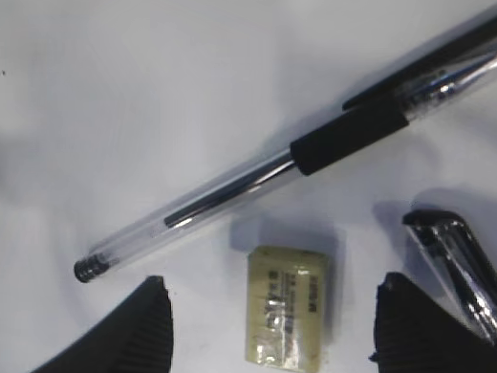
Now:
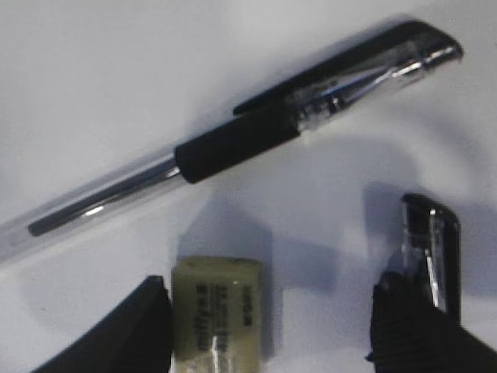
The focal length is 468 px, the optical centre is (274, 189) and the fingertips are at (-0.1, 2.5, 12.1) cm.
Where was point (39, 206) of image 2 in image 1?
[173, 200]
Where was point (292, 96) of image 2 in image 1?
[401, 87]
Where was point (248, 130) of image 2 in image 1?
[359, 123]
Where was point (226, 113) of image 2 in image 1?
[335, 110]
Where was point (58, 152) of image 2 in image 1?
[190, 152]
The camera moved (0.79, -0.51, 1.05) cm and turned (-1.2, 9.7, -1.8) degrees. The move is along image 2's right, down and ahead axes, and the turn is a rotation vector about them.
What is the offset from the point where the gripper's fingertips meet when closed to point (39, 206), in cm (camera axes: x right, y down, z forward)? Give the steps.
Same point in image 1: (173, 200)
Lens distortion: small
With the camera's turn undone = (173, 200) rotated by (1.2, -9.7, 1.8) degrees = (86, 186)
Disparity in x = 86 - 39 = 47 px
Pixels from centre = 86 - 274 = -188 px
Depth = (focal length * move right - pixels from centre * move ahead) / disparity = (468 * 0.79 - (-188) * 1.05) / 47 = (369.72 - (-197.4)) / 47 = 567.12 / 47 = 12.1 cm
Right of the camera = (x - centre x) * depth / focal length = (39 - 274) * 12.1 / 468 = -6.1 cm
Down from the camera = (y - centre y) * depth / focal length = (206 - 189) * 12.1 / 468 = 0.4 cm
Offset = (right, down, depth) - fingertips = (-6.1, 0.4, 12.1) - (-0.1, 2.5, 12.1) = (-6.0, -2.1, 0.0) cm
Between the fingers? no
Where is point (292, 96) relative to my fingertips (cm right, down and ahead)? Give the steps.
Same point in image 1: (401, 87)
Lens distortion: small
With the camera's turn undone = (401, 87) rotated by (1.2, -9.7, 1.8) degrees = (322, 83)
Disparity in x = 322 - 292 = 30 px
Pixels from centre = 322 - 274 = 48 px
Depth = (focal length * move right - pixels from centre * move ahead) / disparity = (468 * 0.79 - 48 * 1.05) / 30 = (369.72 - 50.4) / 30 = 319.32 / 30 = 10.6 cm
Right of the camera = (x - centre x) * depth / focal length = (292 - 274) * 10.6 / 468 = 0.4 cm
Down from the camera = (y - centre y) * depth / focal length = (96 - 189) * 10.6 / 468 = -2.1 cm
Offset = (right, down, depth) - fingertips = (0.4, -2.1, 10.6) - (-0.1, 2.5, 12.1) = (0.5, -4.6, -1.5) cm
Between the fingers? no
